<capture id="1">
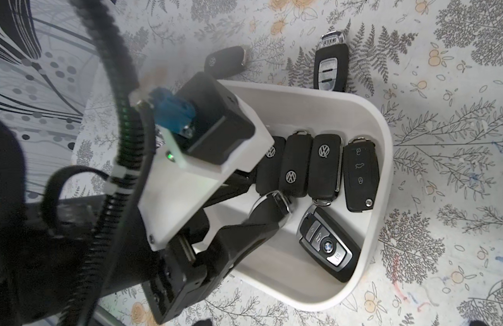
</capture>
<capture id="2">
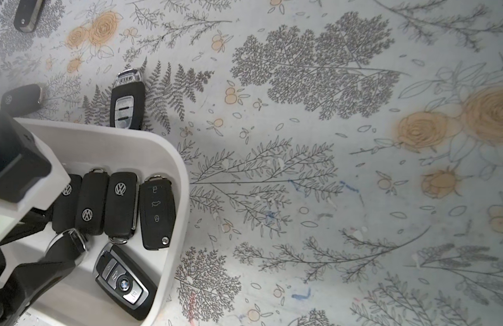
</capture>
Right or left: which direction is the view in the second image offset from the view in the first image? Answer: right
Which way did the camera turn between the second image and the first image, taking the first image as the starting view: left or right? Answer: right
